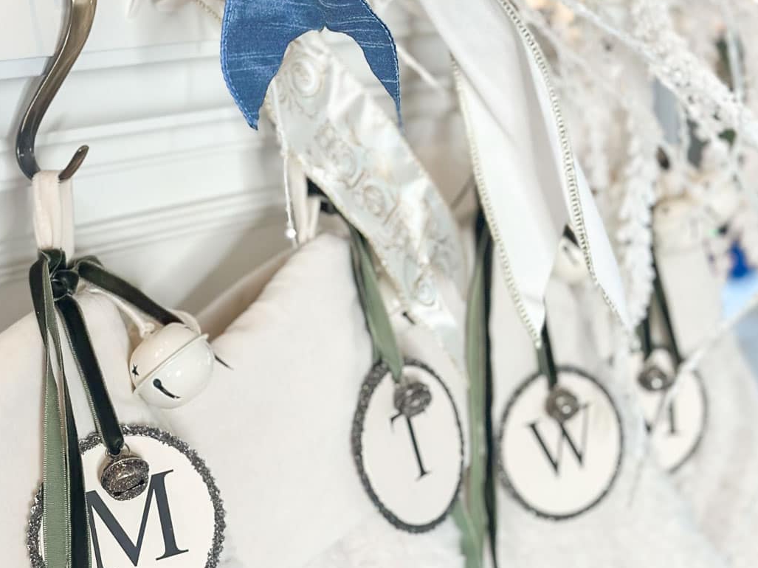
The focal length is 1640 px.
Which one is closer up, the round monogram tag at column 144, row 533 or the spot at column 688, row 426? The round monogram tag at column 144, row 533.
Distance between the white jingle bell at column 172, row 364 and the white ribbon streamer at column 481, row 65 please 17.9 centimeters.
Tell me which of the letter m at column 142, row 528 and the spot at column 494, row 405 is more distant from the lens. The spot at column 494, row 405.
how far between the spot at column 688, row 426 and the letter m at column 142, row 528 36.2 centimeters.
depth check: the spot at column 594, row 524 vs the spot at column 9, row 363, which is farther The spot at column 594, row 524.
